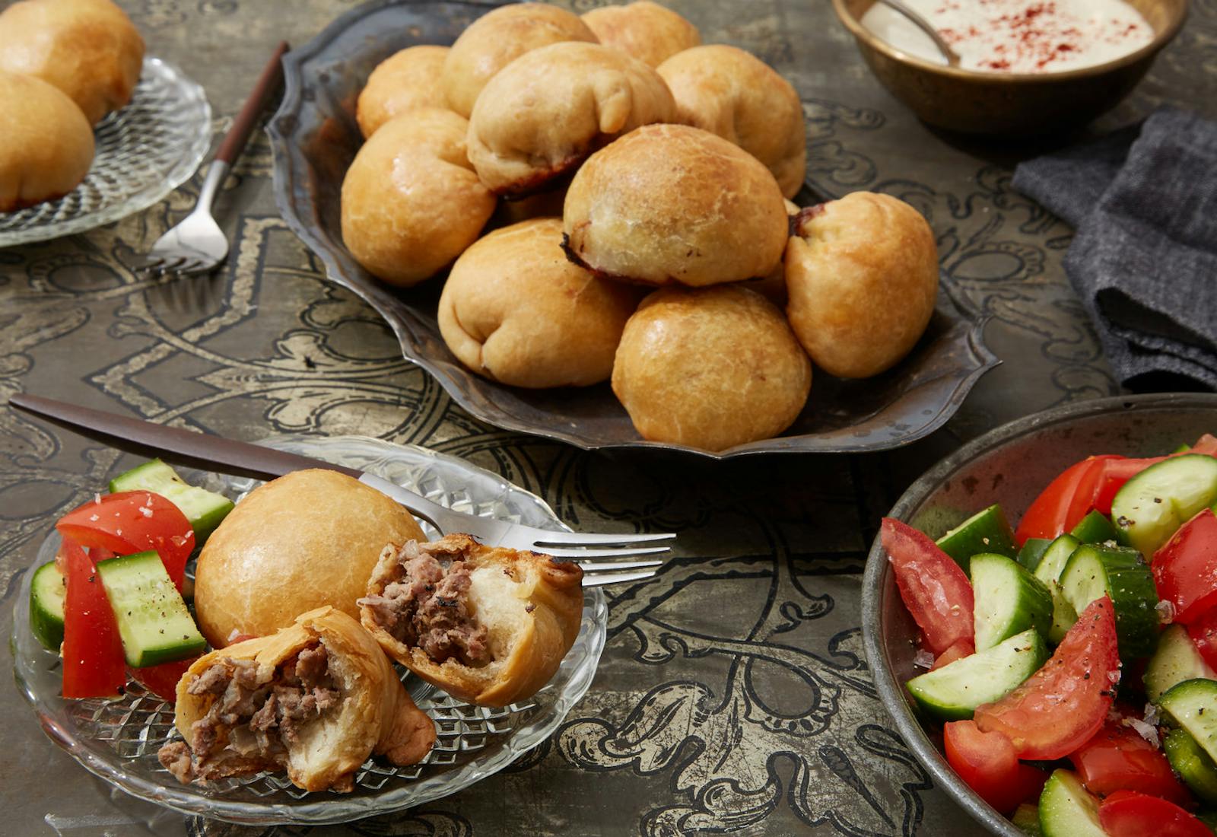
Question: The cucumber slice at [979, 676] — real length (mm)? Digits only.
Answer: 42

Question: I'd like the real length of the clear cut glass plate at [377, 781], please. Give it in mm. Digits only.
Answer: 171

Question: The split open pastry at [295, 707]: how long (mm)? Digits only.
Answer: 67

Question: Hey, how wide's the tomato wedge at [1062, 691] (mm)? Digits only.
Answer: 24

